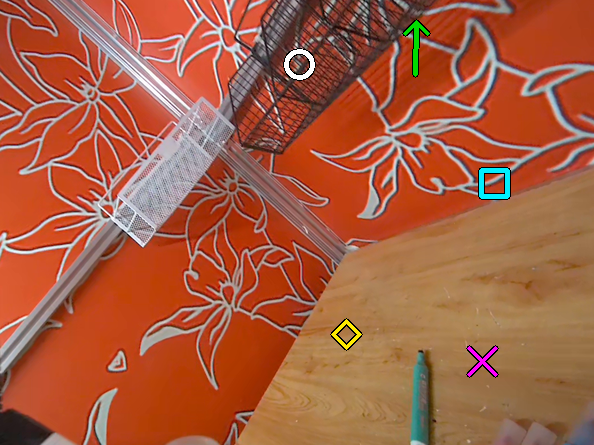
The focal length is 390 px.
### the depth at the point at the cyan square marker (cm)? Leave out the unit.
65.7

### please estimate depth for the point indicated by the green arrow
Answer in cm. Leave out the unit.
54.9

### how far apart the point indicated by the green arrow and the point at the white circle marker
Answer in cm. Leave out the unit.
16.7

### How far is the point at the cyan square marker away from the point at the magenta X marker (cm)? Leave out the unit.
29.4

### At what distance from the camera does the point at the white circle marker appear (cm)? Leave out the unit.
64.0

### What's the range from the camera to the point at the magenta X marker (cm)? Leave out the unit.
44.4

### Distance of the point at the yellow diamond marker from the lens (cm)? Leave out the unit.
66.7

